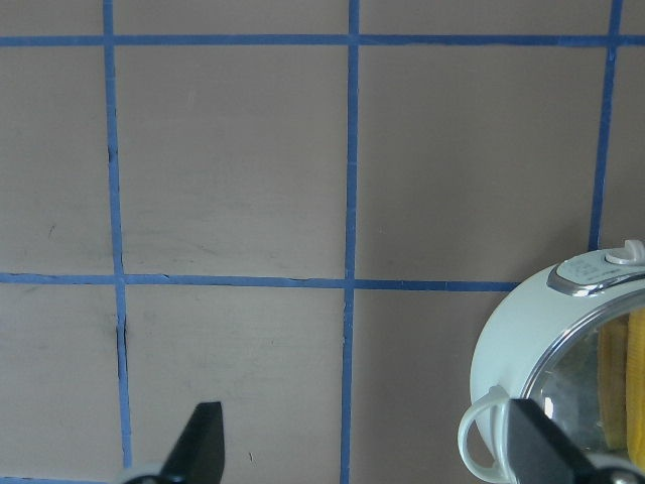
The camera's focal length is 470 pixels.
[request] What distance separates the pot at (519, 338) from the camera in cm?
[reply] 37.2 cm
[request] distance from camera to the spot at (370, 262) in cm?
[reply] 47.3 cm
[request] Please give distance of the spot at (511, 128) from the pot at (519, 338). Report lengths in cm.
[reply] 20.3 cm
